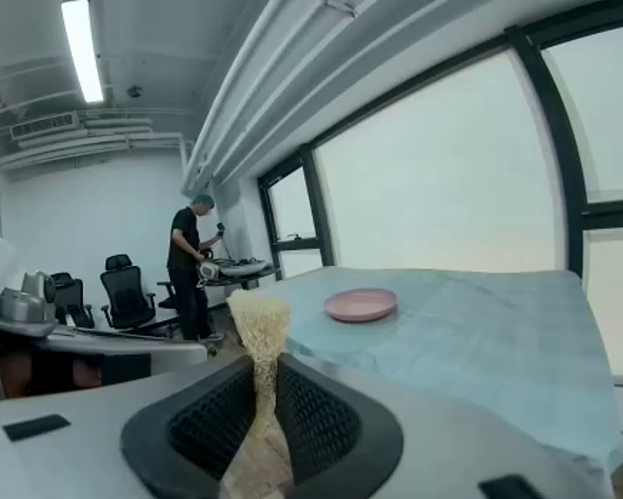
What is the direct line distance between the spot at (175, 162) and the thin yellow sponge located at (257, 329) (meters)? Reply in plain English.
distance from the spot at (175, 162) to the thin yellow sponge located at (257, 329) is roughly 3.620 meters
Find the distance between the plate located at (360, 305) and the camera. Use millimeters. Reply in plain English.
In this image, the depth of the plate located at (360, 305) is roughly 764 millimeters.
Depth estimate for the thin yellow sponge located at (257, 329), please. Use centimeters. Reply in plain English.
The distance from the camera to the thin yellow sponge located at (257, 329) is 10.1 centimeters.
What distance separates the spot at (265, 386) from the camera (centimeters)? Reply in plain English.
Along the camera's viewing axis, the spot at (265, 386) is 9.9 centimeters out.
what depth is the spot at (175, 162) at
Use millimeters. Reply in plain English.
The spot at (175, 162) appears at a camera distance of 2749 millimeters.
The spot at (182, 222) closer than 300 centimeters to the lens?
Yes.
